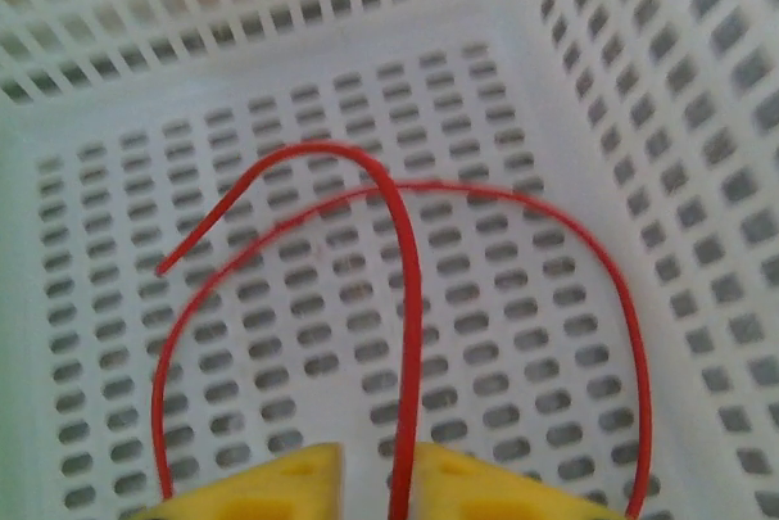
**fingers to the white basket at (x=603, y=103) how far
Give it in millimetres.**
I estimate 124 mm.

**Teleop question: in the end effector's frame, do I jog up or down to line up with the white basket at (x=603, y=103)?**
Go up.

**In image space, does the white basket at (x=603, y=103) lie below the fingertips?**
No.

